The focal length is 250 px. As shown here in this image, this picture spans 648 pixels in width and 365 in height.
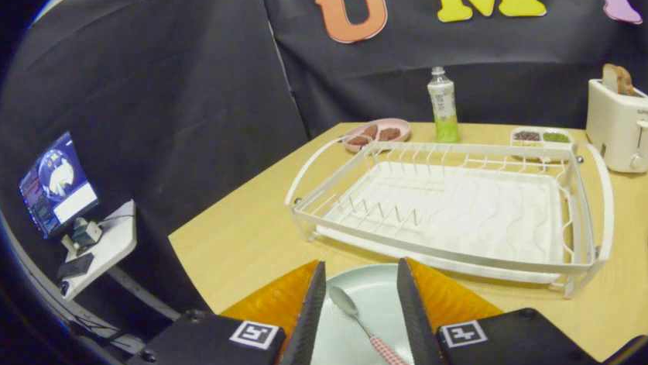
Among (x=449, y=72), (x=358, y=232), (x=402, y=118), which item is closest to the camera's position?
(x=358, y=232)

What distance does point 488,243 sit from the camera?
0.262m

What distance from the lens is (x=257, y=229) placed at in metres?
0.467

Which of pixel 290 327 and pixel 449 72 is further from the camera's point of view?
pixel 449 72

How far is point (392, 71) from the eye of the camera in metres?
0.767

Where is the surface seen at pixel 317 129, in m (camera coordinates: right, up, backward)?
(-0.036, 0.273, -1.119)

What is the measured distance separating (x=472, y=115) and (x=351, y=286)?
0.716 m

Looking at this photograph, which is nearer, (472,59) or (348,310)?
(348,310)

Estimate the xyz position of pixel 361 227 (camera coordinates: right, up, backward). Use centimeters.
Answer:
(5.5, -7.9, -37.3)

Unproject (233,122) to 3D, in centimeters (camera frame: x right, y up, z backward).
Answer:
(-34.5, 24.5, -86.4)

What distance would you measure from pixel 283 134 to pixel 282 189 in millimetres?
503

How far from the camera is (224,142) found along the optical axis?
0.857 meters

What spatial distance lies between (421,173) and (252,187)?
0.430 metres

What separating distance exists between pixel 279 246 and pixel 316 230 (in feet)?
0.241

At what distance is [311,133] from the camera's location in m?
1.130

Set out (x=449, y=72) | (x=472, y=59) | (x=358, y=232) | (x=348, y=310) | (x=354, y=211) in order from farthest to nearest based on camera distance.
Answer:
1. (x=449, y=72)
2. (x=472, y=59)
3. (x=354, y=211)
4. (x=358, y=232)
5. (x=348, y=310)

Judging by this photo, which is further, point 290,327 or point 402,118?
point 402,118

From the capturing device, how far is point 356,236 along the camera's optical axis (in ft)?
0.982

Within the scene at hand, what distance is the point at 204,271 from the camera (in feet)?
1.254

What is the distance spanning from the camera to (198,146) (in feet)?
2.597

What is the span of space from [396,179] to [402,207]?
0.328 ft

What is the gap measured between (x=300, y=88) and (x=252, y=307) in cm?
106.4

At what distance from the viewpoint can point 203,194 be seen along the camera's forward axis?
32.82 inches
